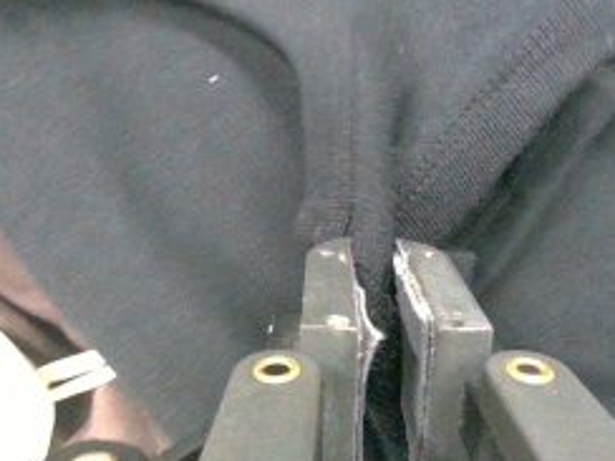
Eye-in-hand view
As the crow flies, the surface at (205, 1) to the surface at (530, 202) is 119 millimeters.
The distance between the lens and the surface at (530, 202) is 139 millimeters.
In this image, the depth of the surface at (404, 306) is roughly 89 millimeters.
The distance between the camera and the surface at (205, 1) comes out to 180 millimeters.
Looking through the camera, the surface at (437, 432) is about 78 millimeters away.
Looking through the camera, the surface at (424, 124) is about 115 millimeters away.
